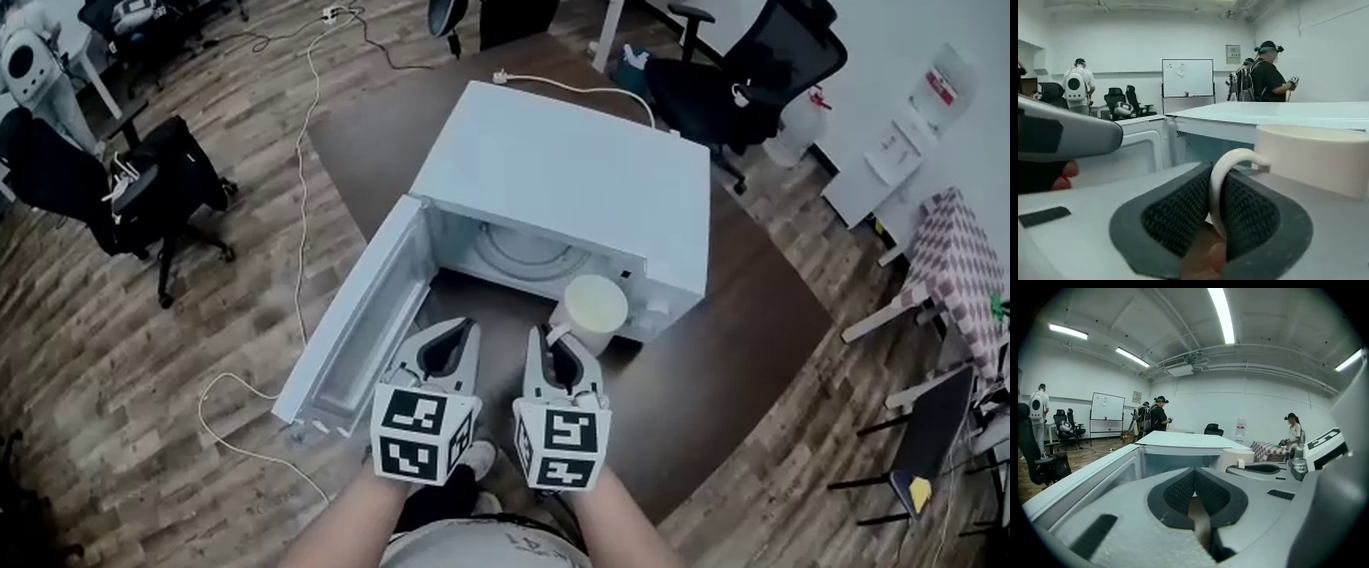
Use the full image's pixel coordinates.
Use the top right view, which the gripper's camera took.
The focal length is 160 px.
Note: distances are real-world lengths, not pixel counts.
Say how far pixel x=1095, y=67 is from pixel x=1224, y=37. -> approximately 340 cm
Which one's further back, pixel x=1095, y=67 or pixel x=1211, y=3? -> pixel x=1095, y=67
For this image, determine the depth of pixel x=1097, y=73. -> approximately 354 cm
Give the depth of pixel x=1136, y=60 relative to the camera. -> approximately 356 cm
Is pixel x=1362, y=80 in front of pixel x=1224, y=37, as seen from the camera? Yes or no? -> yes
